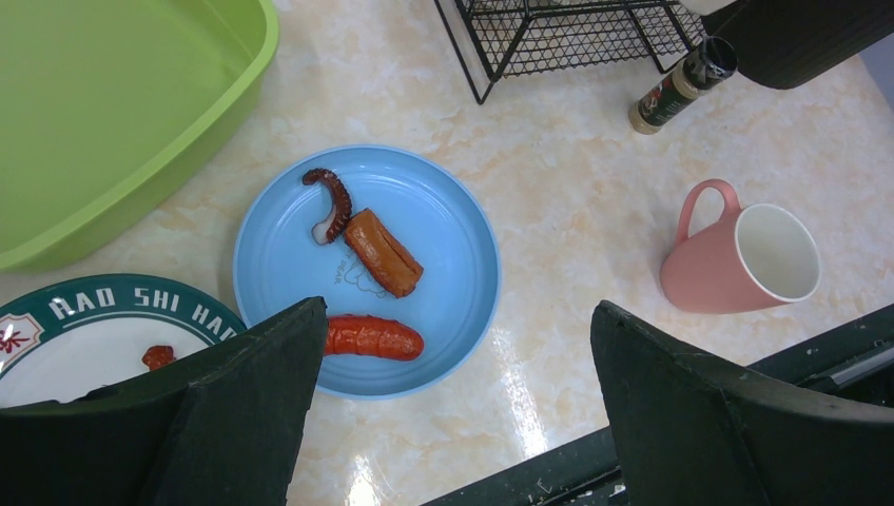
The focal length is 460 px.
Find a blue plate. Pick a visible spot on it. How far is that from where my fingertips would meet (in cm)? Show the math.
Where the fingertips would meet: at (454, 312), depth ≈ 14.9 cm
Blue plate: at (290, 269), depth ≈ 34.6 cm
Ahead = object depth - fingertip depth = 34.6 - 14.9 = 19.7 cm
Right of the fingertips ≈ -12.5 cm
Down from the fingertips ≈ -0.7 cm
Straight-line distance = √(ahead² + right² + down²) = √(19.7² + (-12.5)² + (-0.7)²) = 23.3 cm
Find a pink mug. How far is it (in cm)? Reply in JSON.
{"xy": [743, 268], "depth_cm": 33.8}
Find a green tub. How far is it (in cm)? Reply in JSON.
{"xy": [132, 73], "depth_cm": 36.3}
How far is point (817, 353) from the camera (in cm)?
46.8
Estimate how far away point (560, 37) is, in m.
0.49
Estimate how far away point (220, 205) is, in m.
0.35
